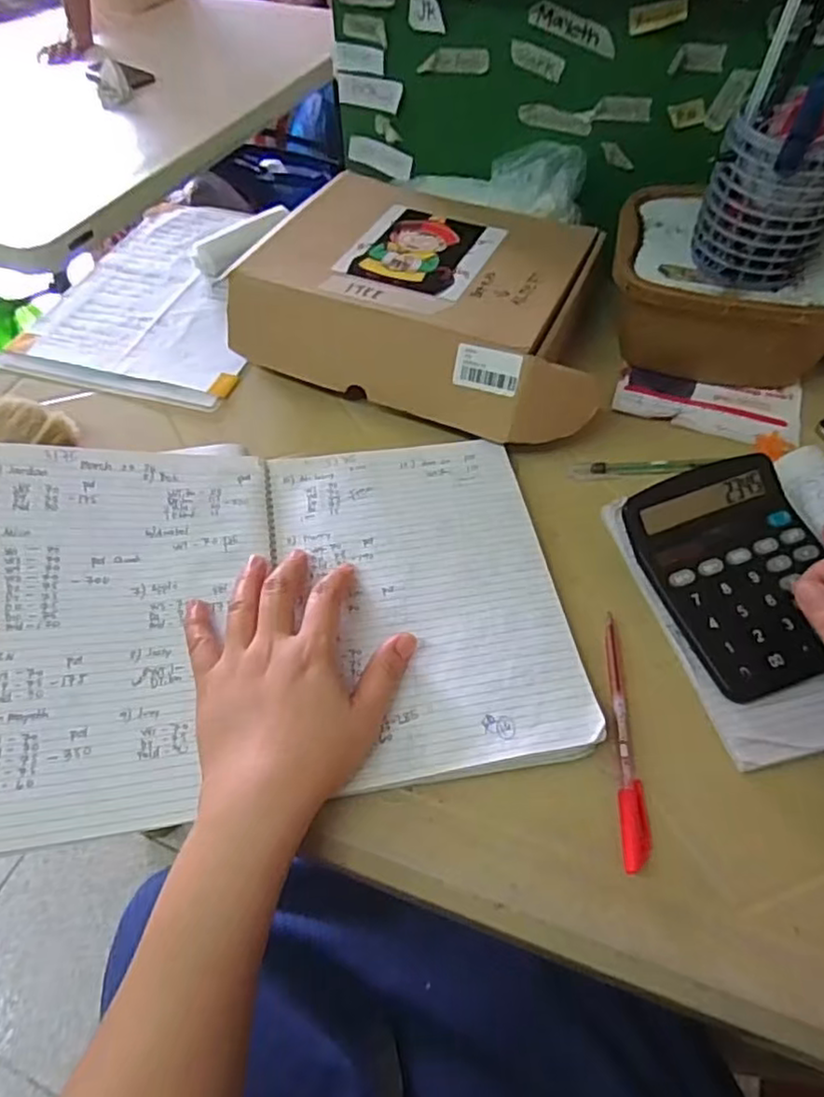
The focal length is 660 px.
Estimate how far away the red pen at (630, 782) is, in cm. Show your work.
Opposite edges: (612, 618), (637, 874)
Actual span parallel to the image plane ≈ 15.0 cm
Span in pixels = √((637 - 612)² + (874 - 618)²) = 257 px
Distance = focal length × actual span / span in pixels = 660 × 15.0 / 257 = 38.5 cm
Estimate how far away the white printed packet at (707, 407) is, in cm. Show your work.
Opposite edges: (611, 401), (801, 418)
Actual span parallel to the image plane ≈ 16.0 cm
Span in pixels = √((801 - 611)² + (418 - 401)²) = 191 px
Distance = focal length × actual span / span in pixels = 660 × 16.0 / 191 = 55.3 cm
